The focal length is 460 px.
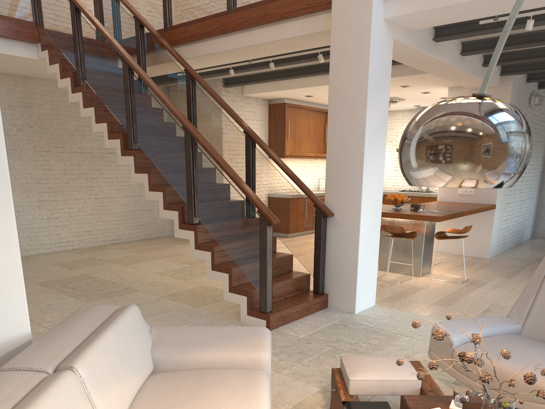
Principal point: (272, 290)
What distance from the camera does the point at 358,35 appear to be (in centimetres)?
433

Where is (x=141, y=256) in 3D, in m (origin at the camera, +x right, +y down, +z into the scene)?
(-2.24, -0.59, 7.93)

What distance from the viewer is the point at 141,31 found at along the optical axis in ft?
20.2

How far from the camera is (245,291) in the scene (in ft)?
14.9

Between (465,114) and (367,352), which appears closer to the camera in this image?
(465,114)

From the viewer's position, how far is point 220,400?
7.39 ft

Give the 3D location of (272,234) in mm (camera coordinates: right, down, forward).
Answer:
(-2, -522, 4296)

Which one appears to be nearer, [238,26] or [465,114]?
[465,114]

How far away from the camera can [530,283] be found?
3250mm

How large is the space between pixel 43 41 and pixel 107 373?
19.3 ft

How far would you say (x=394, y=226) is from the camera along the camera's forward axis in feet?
20.1

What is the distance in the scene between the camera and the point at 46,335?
2.25 m

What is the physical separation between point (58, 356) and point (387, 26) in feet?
13.9

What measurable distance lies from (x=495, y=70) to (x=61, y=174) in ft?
23.8

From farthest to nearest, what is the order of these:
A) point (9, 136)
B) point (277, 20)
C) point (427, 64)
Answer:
point (9, 136) > point (427, 64) > point (277, 20)

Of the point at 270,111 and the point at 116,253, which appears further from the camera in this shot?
the point at 270,111

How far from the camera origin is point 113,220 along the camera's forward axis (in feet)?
29.6

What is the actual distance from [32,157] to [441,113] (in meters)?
8.12

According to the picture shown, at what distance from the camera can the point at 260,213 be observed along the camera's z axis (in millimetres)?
4237

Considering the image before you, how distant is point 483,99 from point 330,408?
226cm

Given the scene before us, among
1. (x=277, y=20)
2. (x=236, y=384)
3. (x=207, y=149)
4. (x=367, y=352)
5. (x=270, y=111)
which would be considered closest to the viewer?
(x=236, y=384)

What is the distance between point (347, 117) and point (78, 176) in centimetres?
569

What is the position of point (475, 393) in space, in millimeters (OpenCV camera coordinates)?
(1421, 721, 3256)
